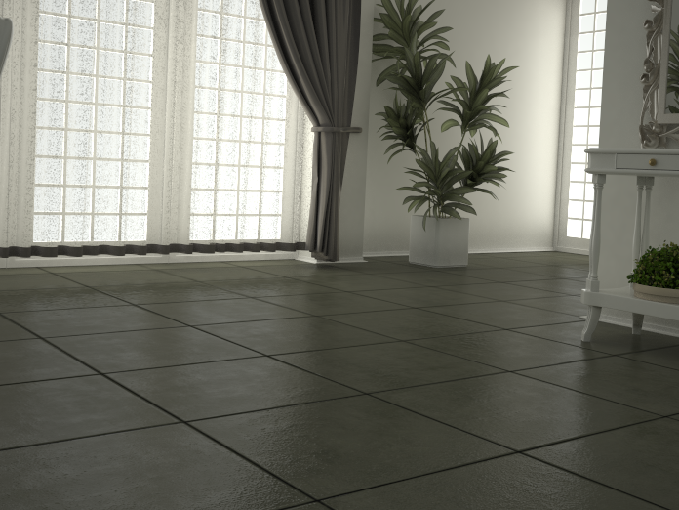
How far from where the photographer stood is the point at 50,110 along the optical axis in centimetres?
488

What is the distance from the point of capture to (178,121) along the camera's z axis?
5.39 meters

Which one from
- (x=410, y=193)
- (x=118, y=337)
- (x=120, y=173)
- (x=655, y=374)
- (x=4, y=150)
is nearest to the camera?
(x=655, y=374)

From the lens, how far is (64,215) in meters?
5.06

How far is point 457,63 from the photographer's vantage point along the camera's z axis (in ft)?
23.2

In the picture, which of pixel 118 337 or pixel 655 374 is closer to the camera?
pixel 655 374

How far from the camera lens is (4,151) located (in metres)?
4.82

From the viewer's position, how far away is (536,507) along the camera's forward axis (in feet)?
5.74

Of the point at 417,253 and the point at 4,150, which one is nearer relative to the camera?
the point at 4,150

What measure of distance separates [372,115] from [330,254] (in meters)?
1.43

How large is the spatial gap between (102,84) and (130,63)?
0.66 ft

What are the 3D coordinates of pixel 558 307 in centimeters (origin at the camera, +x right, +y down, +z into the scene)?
(115, 27, 447)

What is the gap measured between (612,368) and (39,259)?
11.7ft

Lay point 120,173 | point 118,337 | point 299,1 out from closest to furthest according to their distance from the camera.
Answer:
point 118,337, point 120,173, point 299,1

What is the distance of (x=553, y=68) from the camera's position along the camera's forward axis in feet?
25.4

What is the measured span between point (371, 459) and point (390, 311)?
7.04 ft

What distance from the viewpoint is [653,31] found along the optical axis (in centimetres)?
378

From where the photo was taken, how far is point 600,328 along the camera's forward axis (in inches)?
152

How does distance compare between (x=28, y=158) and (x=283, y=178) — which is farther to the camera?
(x=283, y=178)

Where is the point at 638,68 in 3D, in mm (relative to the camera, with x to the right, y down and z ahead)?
(1386, -861, 3882)

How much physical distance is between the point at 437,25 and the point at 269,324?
13.3ft

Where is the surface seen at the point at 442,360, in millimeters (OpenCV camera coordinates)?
(371, 377, 3100)

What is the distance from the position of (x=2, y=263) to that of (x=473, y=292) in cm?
273
